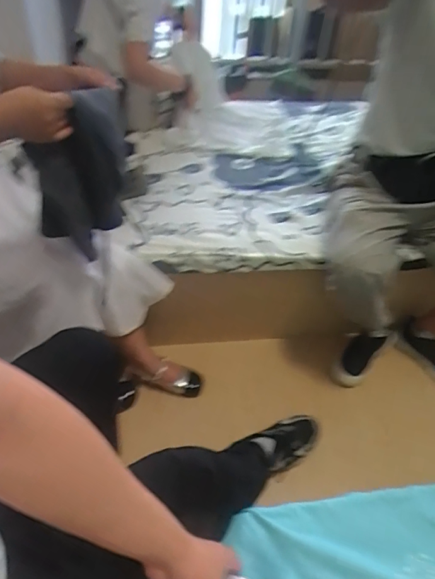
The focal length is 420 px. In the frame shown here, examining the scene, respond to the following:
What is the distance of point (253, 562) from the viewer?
0.596 metres

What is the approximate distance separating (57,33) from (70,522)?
2.727m

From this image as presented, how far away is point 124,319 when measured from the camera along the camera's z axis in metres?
1.015

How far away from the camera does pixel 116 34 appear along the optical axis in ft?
4.592

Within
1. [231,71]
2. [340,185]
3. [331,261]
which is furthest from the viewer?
[231,71]

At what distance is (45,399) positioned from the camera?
37.0cm

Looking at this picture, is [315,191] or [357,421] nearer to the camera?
[357,421]

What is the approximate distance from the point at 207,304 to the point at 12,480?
1184mm

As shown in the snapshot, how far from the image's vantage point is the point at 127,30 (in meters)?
1.368

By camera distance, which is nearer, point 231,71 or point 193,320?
point 193,320

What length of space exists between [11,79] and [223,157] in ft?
2.277

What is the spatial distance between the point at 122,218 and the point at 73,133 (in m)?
0.189

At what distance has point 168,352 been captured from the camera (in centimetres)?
124.7

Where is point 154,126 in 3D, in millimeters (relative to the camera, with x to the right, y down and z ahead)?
(-248, -641, 1631)

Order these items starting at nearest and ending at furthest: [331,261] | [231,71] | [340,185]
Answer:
[331,261] → [340,185] → [231,71]

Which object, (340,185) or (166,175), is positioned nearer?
(340,185)

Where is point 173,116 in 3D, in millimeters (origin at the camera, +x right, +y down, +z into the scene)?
(-163, -647, 1553)

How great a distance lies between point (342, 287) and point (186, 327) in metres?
0.711

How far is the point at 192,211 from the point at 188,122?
45.0 cm

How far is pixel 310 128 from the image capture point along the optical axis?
164.3 centimetres

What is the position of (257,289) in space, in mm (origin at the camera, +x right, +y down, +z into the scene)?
(129, -1, 1347)

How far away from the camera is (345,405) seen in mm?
1203

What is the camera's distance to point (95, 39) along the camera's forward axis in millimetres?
1459
